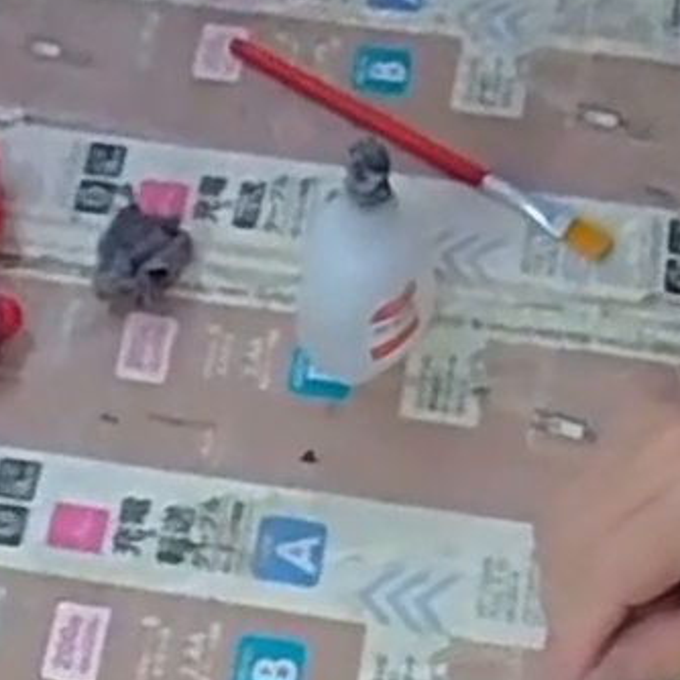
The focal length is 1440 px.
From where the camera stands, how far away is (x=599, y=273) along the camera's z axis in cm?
46.2

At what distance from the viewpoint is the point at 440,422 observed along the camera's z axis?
1.434 feet

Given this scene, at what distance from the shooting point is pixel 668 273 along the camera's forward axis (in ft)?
1.51

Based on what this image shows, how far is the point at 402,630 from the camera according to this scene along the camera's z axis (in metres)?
0.41

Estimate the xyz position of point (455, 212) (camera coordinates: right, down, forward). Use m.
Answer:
(0.037, -0.041, 0.468)

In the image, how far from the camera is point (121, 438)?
1.419ft

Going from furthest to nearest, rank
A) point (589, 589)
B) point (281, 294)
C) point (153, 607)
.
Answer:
point (281, 294), point (153, 607), point (589, 589)

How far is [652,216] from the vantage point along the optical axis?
1.544ft

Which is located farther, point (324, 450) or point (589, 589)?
point (324, 450)

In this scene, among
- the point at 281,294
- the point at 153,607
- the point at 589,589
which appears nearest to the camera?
the point at 589,589

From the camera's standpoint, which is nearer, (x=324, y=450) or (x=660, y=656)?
(x=660, y=656)

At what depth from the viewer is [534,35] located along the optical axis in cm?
50.6

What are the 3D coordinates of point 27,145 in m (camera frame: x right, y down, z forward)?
(-0.105, -0.065, 0.482)

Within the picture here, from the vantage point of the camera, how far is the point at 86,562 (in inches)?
16.26

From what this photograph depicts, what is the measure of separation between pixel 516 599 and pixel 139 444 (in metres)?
0.12

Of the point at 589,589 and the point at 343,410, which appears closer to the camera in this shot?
the point at 589,589

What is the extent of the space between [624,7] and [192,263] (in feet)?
0.59

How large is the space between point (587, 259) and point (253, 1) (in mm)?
152

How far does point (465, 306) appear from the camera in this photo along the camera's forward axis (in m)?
0.45

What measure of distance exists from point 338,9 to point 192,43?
0.173 ft

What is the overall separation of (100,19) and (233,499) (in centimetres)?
18.9

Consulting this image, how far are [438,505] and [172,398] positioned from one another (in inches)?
3.46

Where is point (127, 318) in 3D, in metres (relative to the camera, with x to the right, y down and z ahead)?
(-0.067, -0.007, 0.449)
